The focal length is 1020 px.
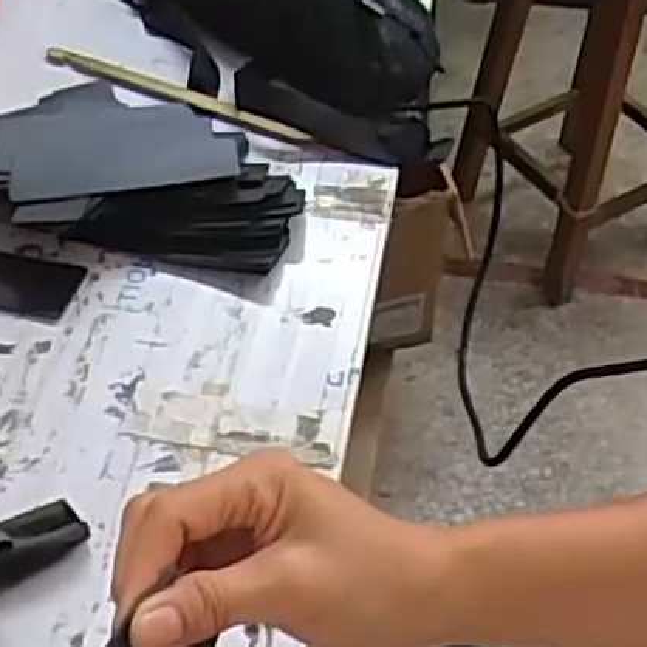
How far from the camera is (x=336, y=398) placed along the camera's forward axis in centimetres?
61.3

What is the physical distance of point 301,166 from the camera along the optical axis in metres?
0.744

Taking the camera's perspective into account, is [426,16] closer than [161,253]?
No

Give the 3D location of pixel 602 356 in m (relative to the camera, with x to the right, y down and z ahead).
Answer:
(0.437, 0.051, 1.648)

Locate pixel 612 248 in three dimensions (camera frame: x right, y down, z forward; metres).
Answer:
(0.490, -0.129, 1.780)

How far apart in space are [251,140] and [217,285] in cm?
14.7

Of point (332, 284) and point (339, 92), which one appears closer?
point (332, 284)

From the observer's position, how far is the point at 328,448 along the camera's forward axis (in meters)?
0.592

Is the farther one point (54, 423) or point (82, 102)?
point (82, 102)

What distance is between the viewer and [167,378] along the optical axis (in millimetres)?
623

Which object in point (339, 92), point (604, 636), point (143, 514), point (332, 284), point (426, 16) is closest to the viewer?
point (143, 514)

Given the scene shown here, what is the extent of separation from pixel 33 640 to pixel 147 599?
0.640 ft

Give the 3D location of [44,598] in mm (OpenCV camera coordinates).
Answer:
(-145, 142, 530)

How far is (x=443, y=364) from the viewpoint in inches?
63.52

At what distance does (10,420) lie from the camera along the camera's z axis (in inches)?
23.77

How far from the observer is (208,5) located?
832 millimetres

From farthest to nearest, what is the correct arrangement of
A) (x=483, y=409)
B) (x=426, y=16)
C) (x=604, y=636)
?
(x=483, y=409) > (x=426, y=16) > (x=604, y=636)

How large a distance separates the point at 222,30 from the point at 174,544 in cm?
56.1

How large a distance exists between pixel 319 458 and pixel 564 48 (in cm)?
177.9

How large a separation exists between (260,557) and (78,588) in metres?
0.200

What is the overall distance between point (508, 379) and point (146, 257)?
3.435 ft

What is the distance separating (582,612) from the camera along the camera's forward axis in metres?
0.411

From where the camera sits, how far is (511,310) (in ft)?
5.576
